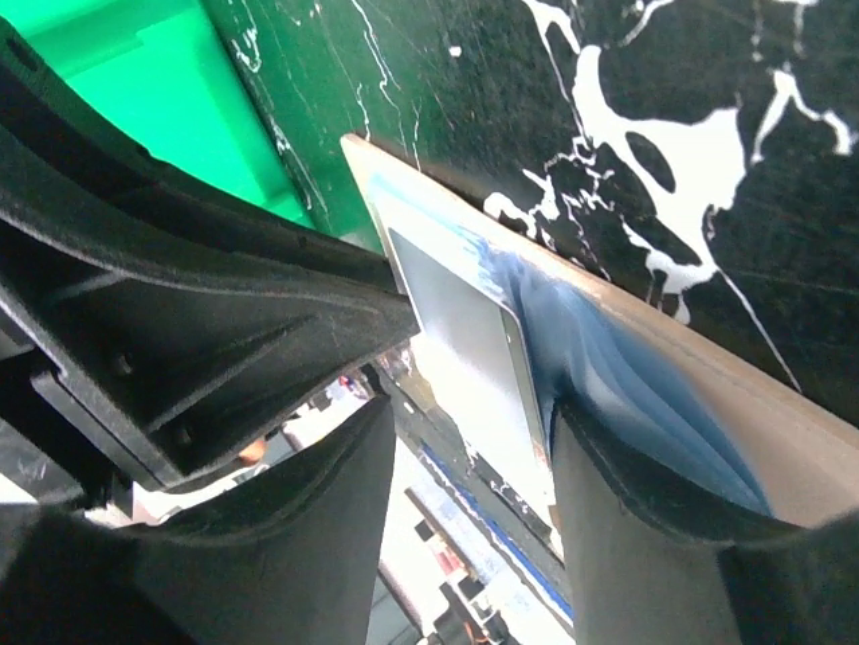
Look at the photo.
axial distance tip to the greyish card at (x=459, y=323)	0.8 inches
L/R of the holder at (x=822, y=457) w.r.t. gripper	right
